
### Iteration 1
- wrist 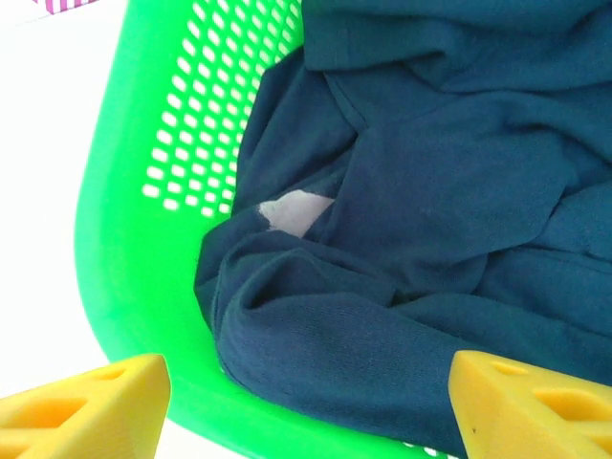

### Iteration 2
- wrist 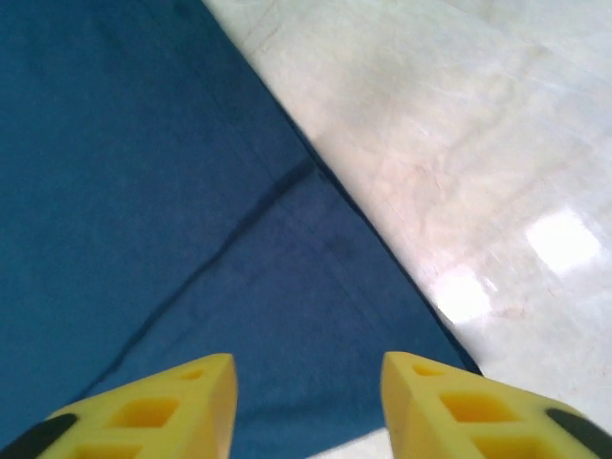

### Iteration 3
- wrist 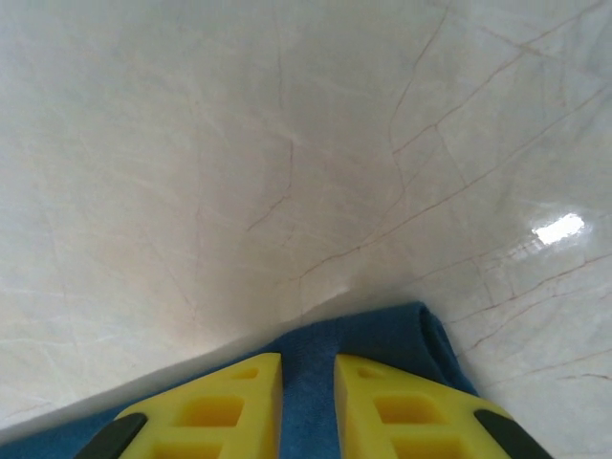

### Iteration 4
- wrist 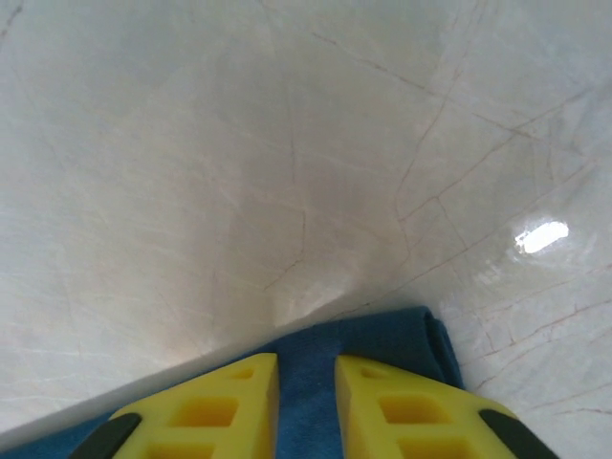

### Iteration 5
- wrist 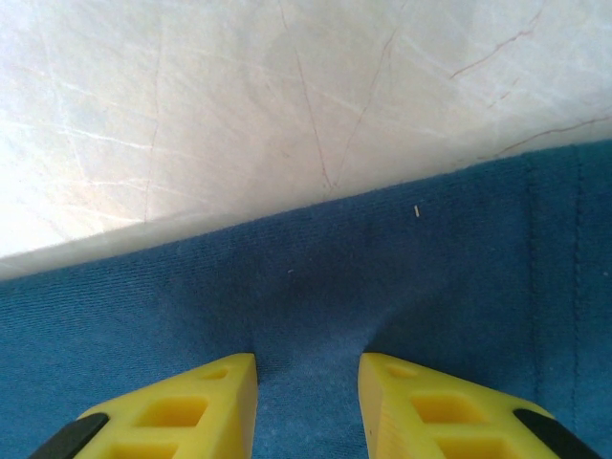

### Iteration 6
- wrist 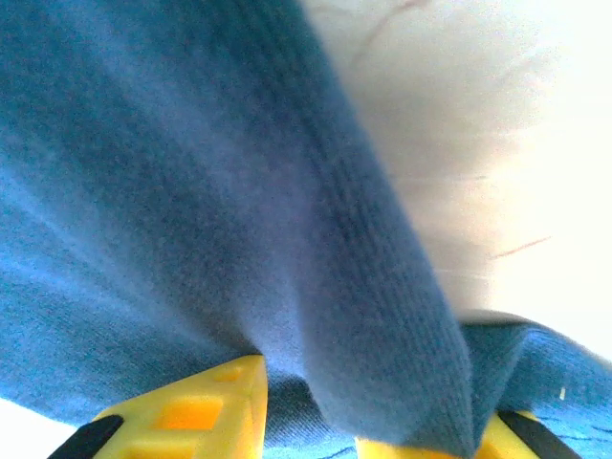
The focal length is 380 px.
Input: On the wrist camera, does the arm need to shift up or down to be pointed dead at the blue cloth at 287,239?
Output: up
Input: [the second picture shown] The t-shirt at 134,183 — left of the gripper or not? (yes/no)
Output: yes
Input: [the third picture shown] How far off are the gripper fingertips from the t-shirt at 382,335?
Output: 2.2 cm
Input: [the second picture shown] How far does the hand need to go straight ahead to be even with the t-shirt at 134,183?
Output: 9.7 cm
